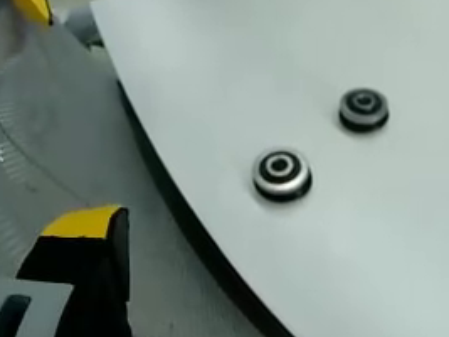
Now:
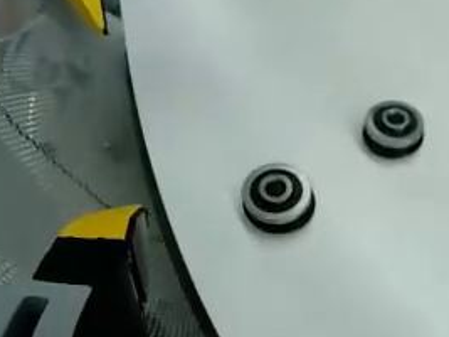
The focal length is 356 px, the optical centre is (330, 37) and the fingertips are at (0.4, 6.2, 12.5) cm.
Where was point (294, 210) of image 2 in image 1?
[296, 181]
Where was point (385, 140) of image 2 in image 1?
[358, 118]
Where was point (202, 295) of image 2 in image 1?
[233, 261]
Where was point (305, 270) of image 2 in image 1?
[314, 234]
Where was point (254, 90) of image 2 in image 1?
[240, 92]
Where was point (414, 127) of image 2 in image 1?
[380, 106]
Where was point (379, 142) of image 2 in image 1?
[352, 120]
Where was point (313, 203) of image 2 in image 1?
[310, 174]
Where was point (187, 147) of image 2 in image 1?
[189, 140]
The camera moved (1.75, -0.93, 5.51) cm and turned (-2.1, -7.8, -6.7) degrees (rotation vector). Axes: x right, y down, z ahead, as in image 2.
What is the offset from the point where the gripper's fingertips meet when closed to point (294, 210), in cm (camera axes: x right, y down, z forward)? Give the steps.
Same point in image 1: (296, 181)
Lens distortion: too large to triangulate
Depth by eye: about 18.6 cm
Right of the camera: about -2.1 cm
Down from the camera: about 9.9 cm
Offset = (right, down, depth) - fingertips = (-2.1, 9.9, 18.6) - (0.4, 6.2, 12.5) = (-2.5, 3.7, 6.1) cm
If I closed now, would that point be between the fingertips? no
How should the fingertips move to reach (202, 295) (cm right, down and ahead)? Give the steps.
Same point in image 1: (233, 261)
Lens distortion: too large to triangulate
Depth by eye: about 14.9 cm
Right of the camera: about -7.1 cm
Down from the camera: about 14.2 cm
Offset = (right, down, depth) - fingertips = (-7.1, 14.2, 14.9) - (0.4, 6.2, 12.5) = (-7.5, 8.0, 2.4) cm
If I closed now, would that point be between the fingertips? no
